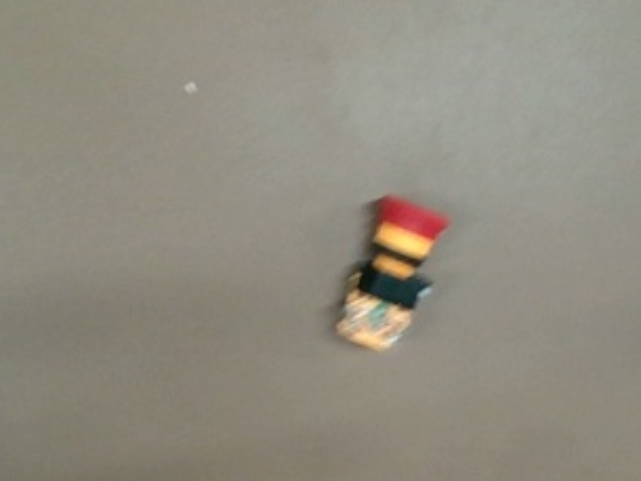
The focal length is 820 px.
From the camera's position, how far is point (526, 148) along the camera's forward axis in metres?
0.455

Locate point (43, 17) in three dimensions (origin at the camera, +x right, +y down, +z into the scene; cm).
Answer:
(-13.8, -11.0, 43.2)

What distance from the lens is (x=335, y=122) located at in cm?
44.6

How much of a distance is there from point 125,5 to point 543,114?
8.96 inches

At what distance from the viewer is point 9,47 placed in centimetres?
43.1

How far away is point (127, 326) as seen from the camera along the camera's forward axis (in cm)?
44.3

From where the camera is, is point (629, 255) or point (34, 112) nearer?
point (34, 112)

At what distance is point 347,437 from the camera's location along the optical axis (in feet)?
1.494

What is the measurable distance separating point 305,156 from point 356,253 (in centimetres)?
5.8

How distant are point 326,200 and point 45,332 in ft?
0.543

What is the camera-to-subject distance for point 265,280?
447mm

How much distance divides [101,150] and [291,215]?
0.337 feet

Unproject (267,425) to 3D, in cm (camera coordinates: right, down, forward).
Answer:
(-2.9, 10.4, 45.1)

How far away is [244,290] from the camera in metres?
0.447

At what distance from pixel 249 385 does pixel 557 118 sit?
22.7cm

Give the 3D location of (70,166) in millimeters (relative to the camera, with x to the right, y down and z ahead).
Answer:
(-128, -37, 437)

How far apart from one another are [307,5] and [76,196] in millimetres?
156

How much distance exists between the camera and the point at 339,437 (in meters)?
0.455

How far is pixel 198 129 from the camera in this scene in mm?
440
